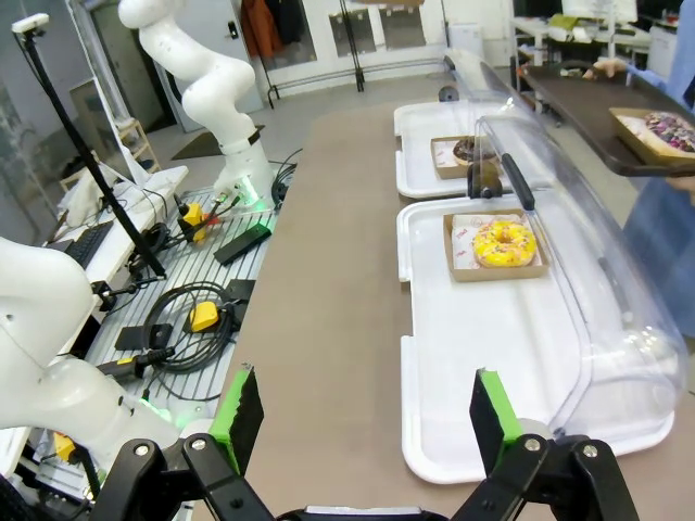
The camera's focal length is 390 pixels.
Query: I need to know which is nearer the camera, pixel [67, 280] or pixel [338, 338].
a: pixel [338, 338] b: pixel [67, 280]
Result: b: pixel [67, 280]
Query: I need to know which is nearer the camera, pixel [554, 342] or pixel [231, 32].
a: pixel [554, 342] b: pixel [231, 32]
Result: a: pixel [554, 342]
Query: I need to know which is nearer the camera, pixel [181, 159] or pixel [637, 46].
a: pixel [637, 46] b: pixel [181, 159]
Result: a: pixel [637, 46]
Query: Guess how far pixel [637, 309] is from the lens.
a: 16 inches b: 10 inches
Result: b: 10 inches
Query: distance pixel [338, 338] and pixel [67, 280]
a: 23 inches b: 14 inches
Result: b: 14 inches
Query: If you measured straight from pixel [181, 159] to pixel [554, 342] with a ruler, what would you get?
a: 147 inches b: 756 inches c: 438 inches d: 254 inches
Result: a: 147 inches
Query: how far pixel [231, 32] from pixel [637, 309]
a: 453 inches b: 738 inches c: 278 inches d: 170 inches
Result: d: 170 inches
